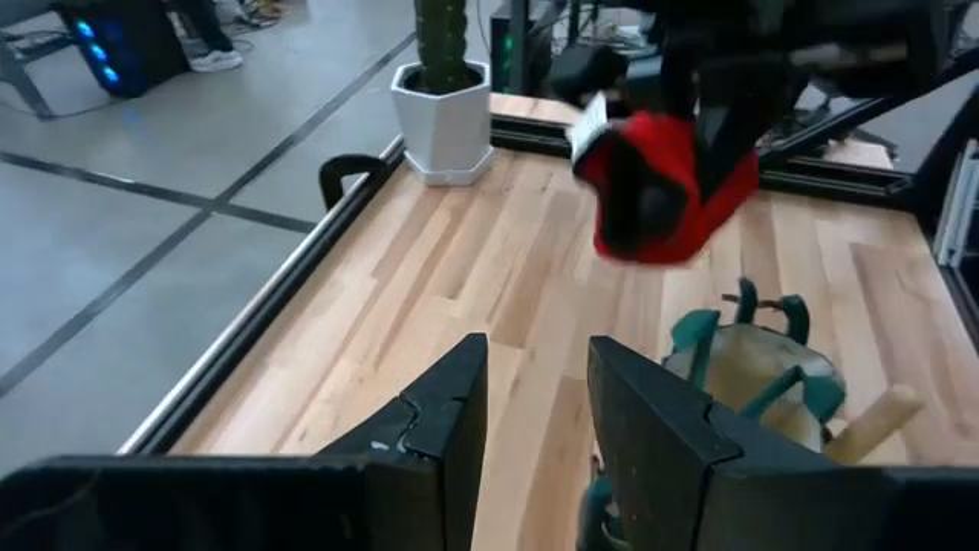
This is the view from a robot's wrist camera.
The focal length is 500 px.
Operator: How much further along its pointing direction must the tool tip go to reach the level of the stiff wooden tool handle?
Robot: 15.7 cm.
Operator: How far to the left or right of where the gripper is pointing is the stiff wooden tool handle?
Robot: Right by 23.5 cm.
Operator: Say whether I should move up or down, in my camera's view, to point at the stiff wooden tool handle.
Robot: Down.
